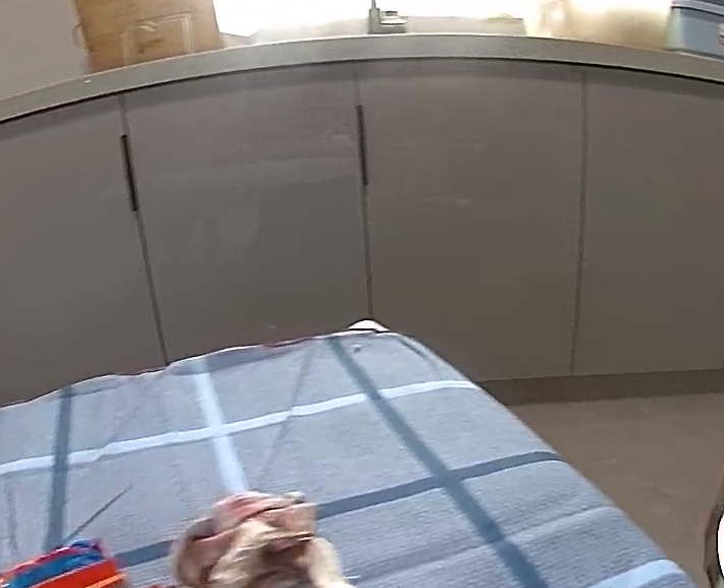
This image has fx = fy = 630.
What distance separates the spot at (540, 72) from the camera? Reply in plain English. The z-distance from the camera to the spot at (540, 72) is 1.079 m.
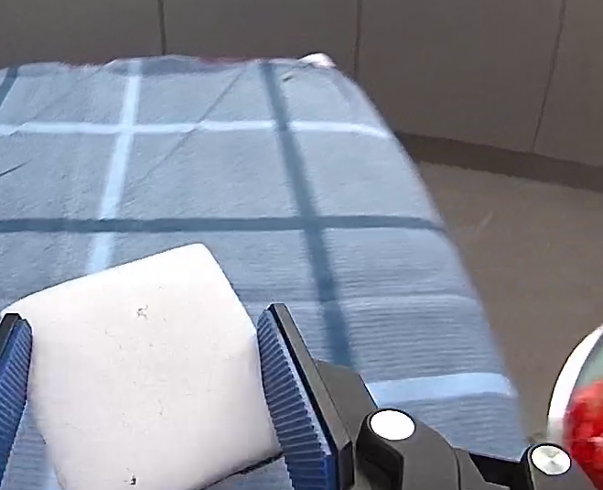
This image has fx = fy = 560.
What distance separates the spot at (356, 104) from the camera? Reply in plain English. The z-distance from the camera to the spot at (356, 104) is 0.409 m.
